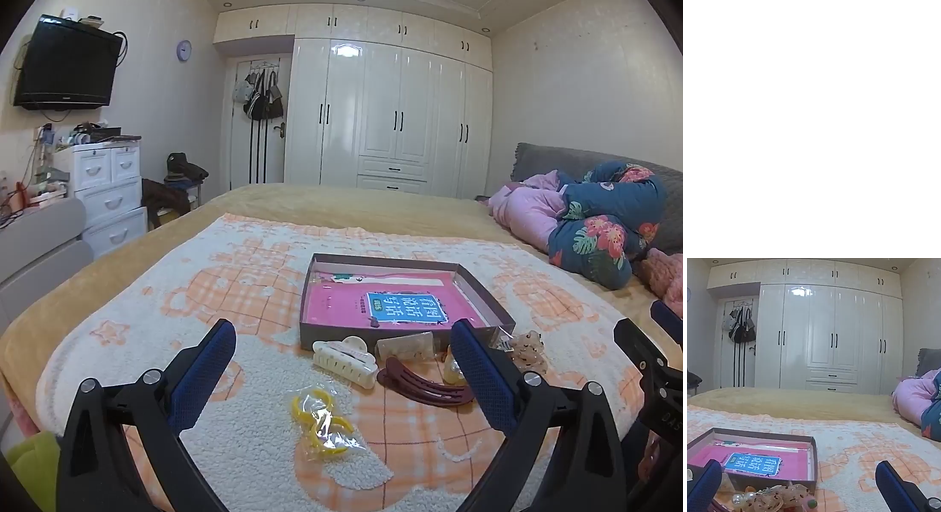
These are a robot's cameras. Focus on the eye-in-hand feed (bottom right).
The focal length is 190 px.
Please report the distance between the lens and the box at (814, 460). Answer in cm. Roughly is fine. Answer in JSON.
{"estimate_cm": 39}
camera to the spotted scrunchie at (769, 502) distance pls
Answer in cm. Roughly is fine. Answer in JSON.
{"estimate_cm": 18}
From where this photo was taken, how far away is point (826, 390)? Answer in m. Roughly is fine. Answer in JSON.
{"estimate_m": 2.94}
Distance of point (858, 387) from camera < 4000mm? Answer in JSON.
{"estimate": true}
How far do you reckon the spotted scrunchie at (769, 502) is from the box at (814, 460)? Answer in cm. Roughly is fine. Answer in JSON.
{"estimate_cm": 22}
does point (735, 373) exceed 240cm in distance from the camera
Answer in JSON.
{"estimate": true}
